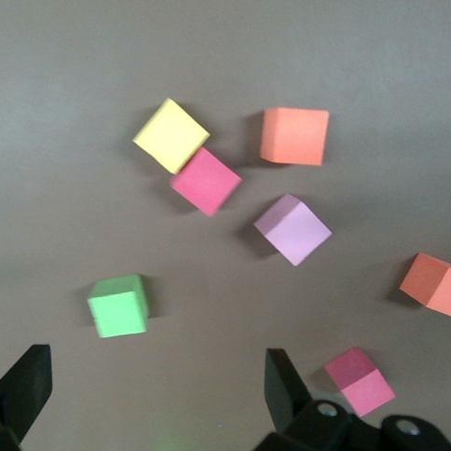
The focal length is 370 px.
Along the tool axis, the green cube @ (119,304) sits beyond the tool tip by 11.8 in.
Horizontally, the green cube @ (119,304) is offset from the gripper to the left.
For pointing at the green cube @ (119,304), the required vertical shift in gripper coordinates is down.
